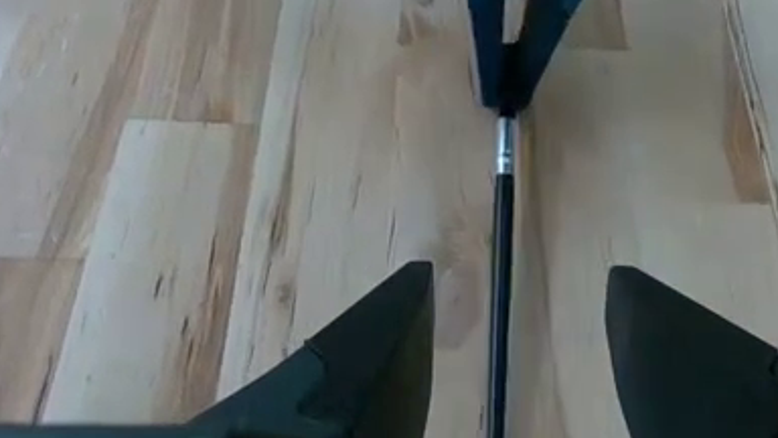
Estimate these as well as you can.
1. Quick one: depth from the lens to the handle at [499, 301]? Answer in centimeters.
20.1
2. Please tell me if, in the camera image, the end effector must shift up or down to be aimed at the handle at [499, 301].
down
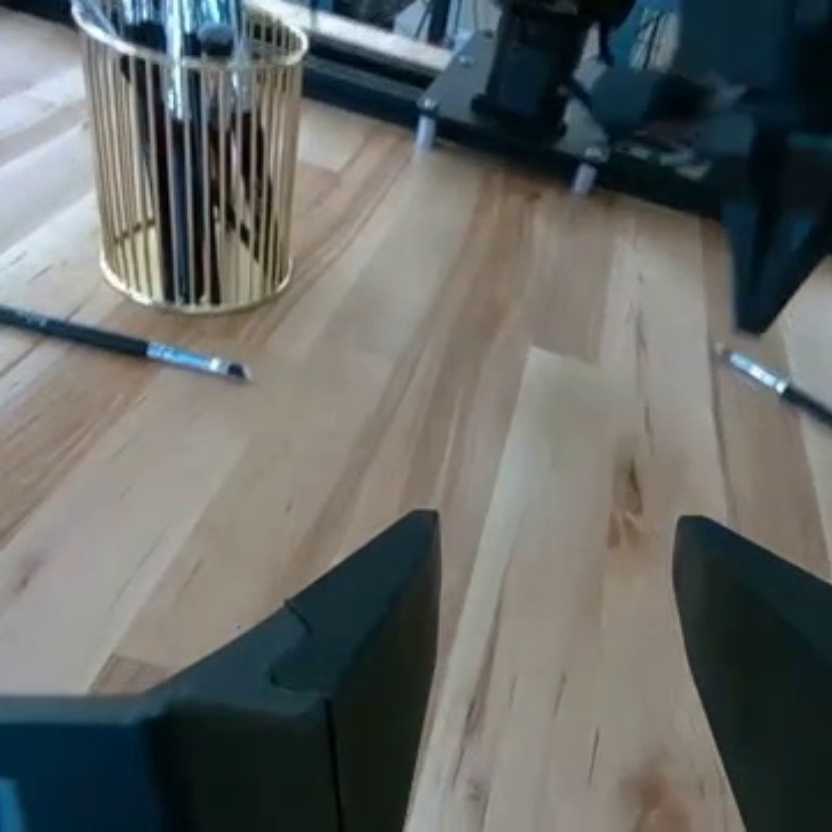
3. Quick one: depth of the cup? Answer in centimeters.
27.6
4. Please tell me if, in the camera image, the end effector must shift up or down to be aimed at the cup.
up
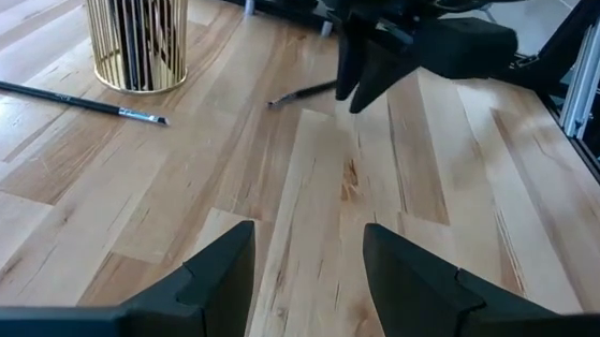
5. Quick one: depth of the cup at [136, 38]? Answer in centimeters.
27.3
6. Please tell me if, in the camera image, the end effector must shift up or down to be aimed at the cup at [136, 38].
up
